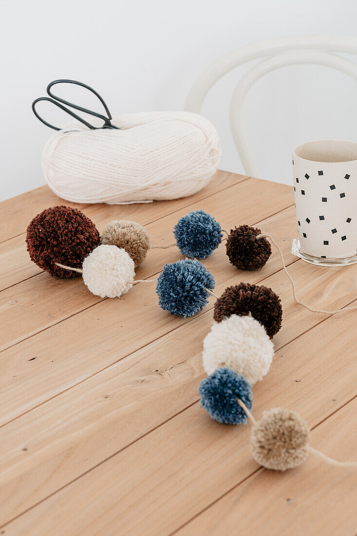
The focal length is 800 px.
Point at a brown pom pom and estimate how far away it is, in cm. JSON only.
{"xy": [61, 239], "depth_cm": 77.8}
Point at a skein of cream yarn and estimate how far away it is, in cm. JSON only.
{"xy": [133, 159], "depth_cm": 94.7}
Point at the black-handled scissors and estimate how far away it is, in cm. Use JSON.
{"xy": [75, 106], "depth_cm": 94.1}
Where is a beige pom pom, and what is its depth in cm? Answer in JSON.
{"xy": [280, 440], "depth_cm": 58.2}
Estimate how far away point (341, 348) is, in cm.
68.9
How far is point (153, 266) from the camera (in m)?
0.839
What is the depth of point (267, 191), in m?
1.006
